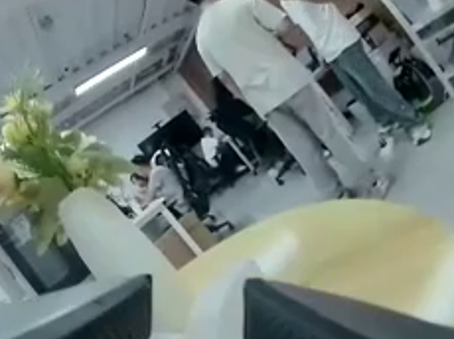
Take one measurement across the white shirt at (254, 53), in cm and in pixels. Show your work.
Physical span ≈ 71.3 cm
Opposite edges: (219, 0), (286, 100)
Span in pixels = √((286 - 219)² + (100 - 0)²) = 120 px
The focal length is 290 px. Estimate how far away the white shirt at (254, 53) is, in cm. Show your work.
Distance = focal length · physical span / span in pixels = 290 · 71.3 / 120 = 172.3 cm
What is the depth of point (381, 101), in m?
1.829
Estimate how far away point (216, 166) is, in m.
5.303
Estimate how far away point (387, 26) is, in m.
2.478
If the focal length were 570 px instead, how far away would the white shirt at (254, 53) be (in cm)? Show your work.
Distance = focal length · physical span / span in pixels = 570 · 71.3 / 120 = 338.7 cm
